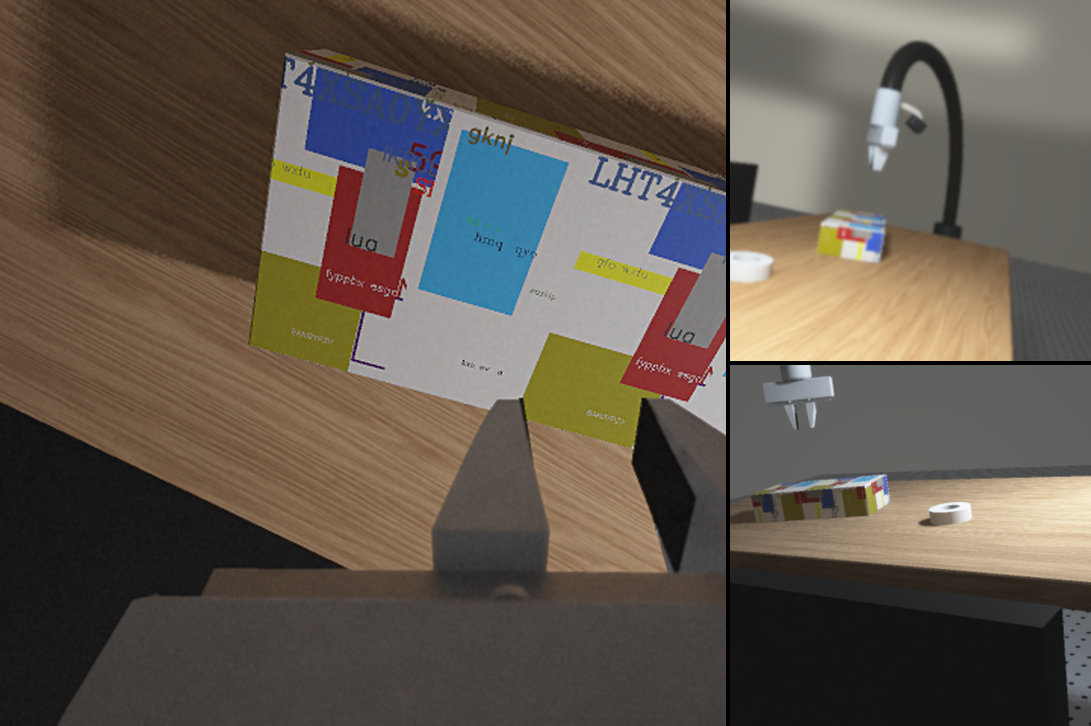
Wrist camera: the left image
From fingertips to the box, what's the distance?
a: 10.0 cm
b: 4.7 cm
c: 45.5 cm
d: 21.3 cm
a: 10.0 cm
